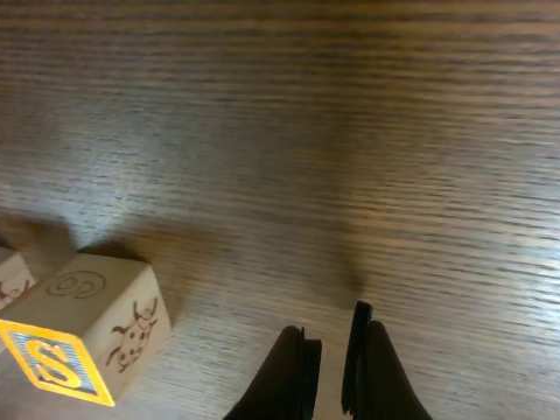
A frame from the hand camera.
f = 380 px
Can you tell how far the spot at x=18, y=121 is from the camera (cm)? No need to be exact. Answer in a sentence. Measured from the camera, the spot at x=18, y=121 is 11 centimeters away.
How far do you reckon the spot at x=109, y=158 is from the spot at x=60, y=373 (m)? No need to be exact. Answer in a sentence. Measured in 3D, the distance from the spot at x=109, y=158 to the spot at x=60, y=373 is 0.06 meters.
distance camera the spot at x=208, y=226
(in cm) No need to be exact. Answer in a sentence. The camera is separated from the spot at x=208, y=226 by 11 centimeters.
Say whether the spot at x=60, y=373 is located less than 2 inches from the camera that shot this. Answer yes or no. no
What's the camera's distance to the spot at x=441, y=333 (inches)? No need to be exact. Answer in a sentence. Measured from the camera, the spot at x=441, y=333 is 4 inches away.
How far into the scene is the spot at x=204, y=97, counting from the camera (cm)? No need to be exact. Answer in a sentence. The range from the camera to the spot at x=204, y=97 is 9 centimeters.
